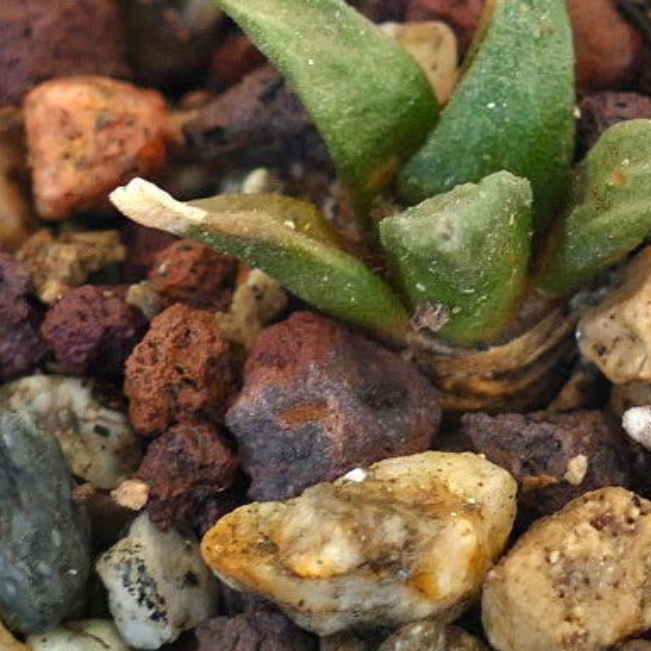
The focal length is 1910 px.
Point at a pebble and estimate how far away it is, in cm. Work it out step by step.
Pixel: (372, 543)
Edge pixels: (216, 570), (514, 512)
Apparent size = sqrt((514 - 216)^2 + (570 - 512)^2) = 304 px
Physical size ≈ 1.3 cm
Distance = focal length * physical size / apparent size = 1910 * 1.3 / 304 = 8.2 cm
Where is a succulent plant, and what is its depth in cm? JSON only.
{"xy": [448, 168], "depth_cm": 8.8}
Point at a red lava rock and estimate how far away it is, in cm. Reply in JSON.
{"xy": [324, 406], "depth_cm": 8.4}
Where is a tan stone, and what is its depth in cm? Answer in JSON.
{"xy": [582, 584], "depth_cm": 7.9}
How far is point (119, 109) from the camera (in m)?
0.096
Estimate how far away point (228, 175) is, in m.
0.099
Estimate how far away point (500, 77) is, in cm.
8.5
